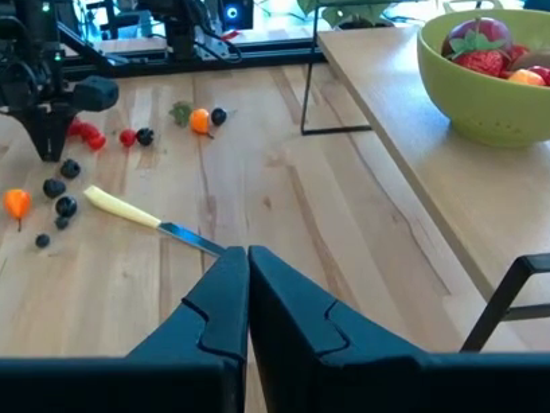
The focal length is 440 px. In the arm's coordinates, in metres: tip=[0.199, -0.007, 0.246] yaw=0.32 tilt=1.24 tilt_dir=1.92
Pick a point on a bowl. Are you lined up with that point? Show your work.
Bowl: at (518, 77)
Where the gripper would land if it went straight down: below the image
Error right in the image ≈ 0.186 m
Error up in the image ≈ 0.199 m
Image right, in the arm's axes = (cos(yaw), sin(yaw)) = (cos(0.32), sin(0.32)) = (0.949, 0.315)
Image up, in the arm's axes = (-sin(yaw), cos(yaw)) = (-0.315, 0.949)
Move = error right × image right + error up × image up = 0.186 × (0.949, 0.315) + 0.199 × (-0.315, 0.949) = (0.114, 0.247) m
New position = tip + move = (0.199, -0.007) + (0.114, 0.247) = (0.313, 0.240) m
Length of the move = √(0.114² + 0.247²) = 0.272 m
Lined up (within 0.02 m)? 0.272 ≥ 0.02, so no
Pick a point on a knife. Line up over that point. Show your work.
Knife: at (148, 219)
Where the gripper would land if it went straight down: below the image
Error right in the image ≈ -0.104 m
Error up in the image ≈ 0.289 m
Image right, in the arm's axes = (cos(yaw), sin(yaw)) = (cos(0.32), sin(0.32)) = (0.949, 0.315)
Image up, in the arm's axes = (-sin(yaw), cos(yaw)) = (-0.315, 0.949)
Move = error right × image right + error up × image up = -0.104 × (0.949, 0.315) + 0.289 × (-0.315, 0.949) = (-0.190, 0.242) m
New position = tip + move = (0.199, -0.007) + (-0.190, 0.242) = (0.009, 0.235) m
Length of the move = √((-0.190)² + 0.242²) = 0.308 m
Lined up already (within 0.02 m)? 0.308 ≥ 0.02, so no
